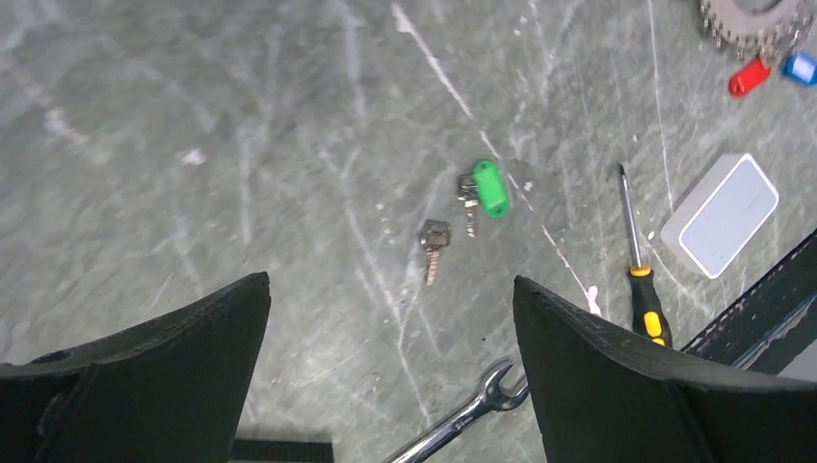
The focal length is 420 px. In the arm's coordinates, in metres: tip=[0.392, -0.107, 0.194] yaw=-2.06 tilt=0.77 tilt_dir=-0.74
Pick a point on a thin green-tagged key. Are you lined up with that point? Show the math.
Thin green-tagged key: pixel (491, 193)
Where the gripper would land if lowered vertically: (344, 222)
Error right in the image ~ 0.120 m
Error up in the image ~ 0.023 m
Image right, in the arm's axes = (cos(yaw), sin(yaw)) = (cos(-2.06), sin(-2.06)) = (-0.470, -0.883)
Image up, in the arm's axes = (-sin(yaw), cos(yaw)) = (0.883, -0.470)
Move = error right * image right + error up * image up = 0.120 * (-0.470, -0.883) + 0.023 * (0.883, -0.470) = (-0.036, -0.117) m
New position = tip + move = (0.392, -0.107) + (-0.036, -0.117) = (0.356, -0.224) m
Length of the move = sqrt((-0.036)**2 + (-0.117)**2) = 0.122 m
Lined up (within 0.02 m)? 0.122 >= 0.02, so no
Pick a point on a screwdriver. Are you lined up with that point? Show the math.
Screwdriver: pixel (650, 325)
Where the gripper would land if lowered vertically: (344, 222)
Error right in the image ~ 0.281 m
Error up in the image ~ -0.098 m
Image right, in the arm's axes = (cos(yaw), sin(yaw)) = (cos(-2.06), sin(-2.06)) = (-0.470, -0.883)
Image up, in the arm's axes = (-sin(yaw), cos(yaw)) = (0.883, -0.470)
Move = error right * image right + error up * image up = 0.281 * (-0.470, -0.883) + (-0.098) * (0.883, -0.470) = (-0.219, -0.202) m
New position = tip + move = (0.392, -0.107) + (-0.219, -0.202) = (0.173, -0.309) m
Length of the move = sqrt((-0.219)**2 + (-0.202)**2) = 0.298 m
Lined up (within 0.02 m)? 0.298 >= 0.02, so no
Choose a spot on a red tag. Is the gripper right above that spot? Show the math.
Red tag: pixel (752, 74)
Where the gripper would land if lowered vertically: (344, 222)
Error right in the image ~ 0.375 m
Error up in the image ~ 0.134 m
Image right, in the arm's axes = (cos(yaw), sin(yaw)) = (cos(-2.06), sin(-2.06)) = (-0.470, -0.883)
Image up, in the arm's axes = (-sin(yaw), cos(yaw)) = (0.883, -0.470)
Move = error right * image right + error up * image up = 0.375 * (-0.470, -0.883) + 0.134 * (0.883, -0.470) = (-0.058, -0.394) m
New position = tip + move = (0.392, -0.107) + (-0.058, -0.394) = (0.334, -0.501) m
Length of the move = sqrt((-0.058)**2 + (-0.394)**2) = 0.398 m
Lined up (within 0.02 m)? 0.398 >= 0.02, so no
